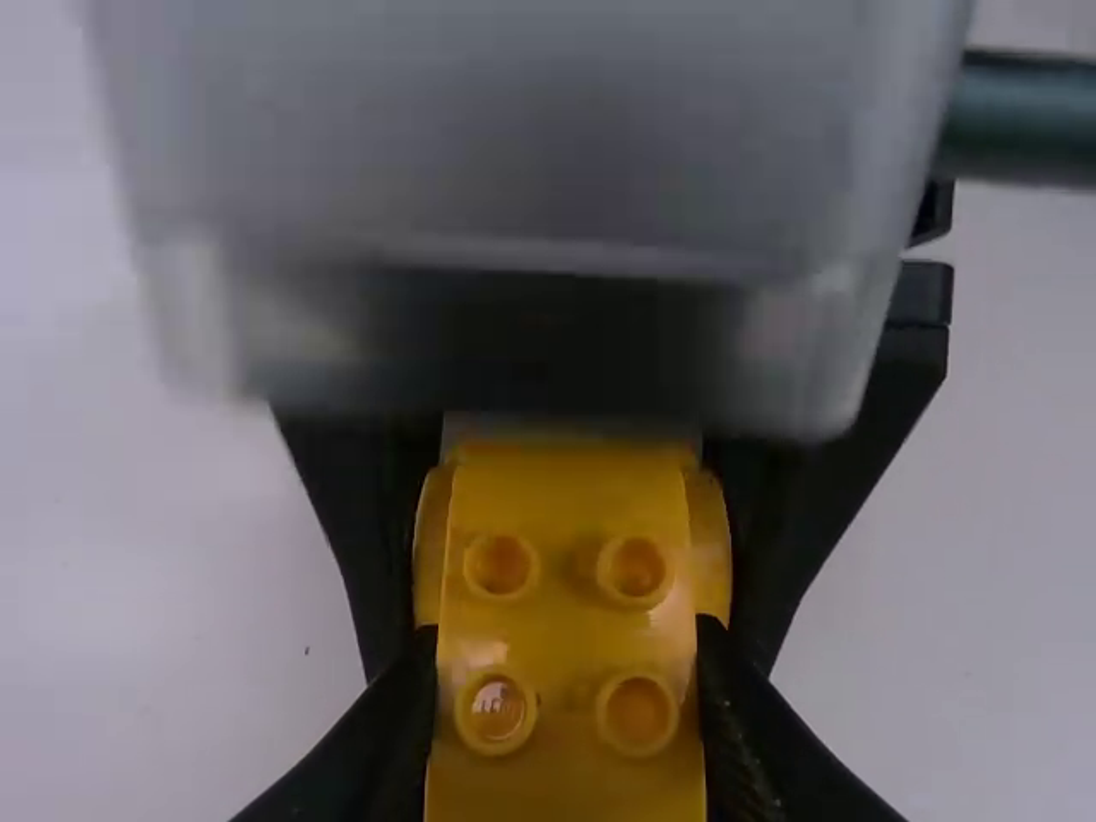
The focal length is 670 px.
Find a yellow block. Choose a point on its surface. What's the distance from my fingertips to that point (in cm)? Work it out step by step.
Where the fingertips would meet: pixel (566, 660), depth ≈ 9.5 cm
Yellow block: pixel (572, 555), depth ≈ 8.8 cm
Forward = object depth − fingertip depth = 8.8 − 9.5 = -0.7 cm
Right of the fingertips ≈ 0.1 cm
Down from the fingertips ≈ -1.6 cm
Total distance = √(forward² + right² + down²) = √((-0.7)² + 0.1² + (-1.6)²) = 1.7 cm
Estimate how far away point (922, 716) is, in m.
0.136
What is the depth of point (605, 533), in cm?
8.9
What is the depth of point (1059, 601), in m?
0.147
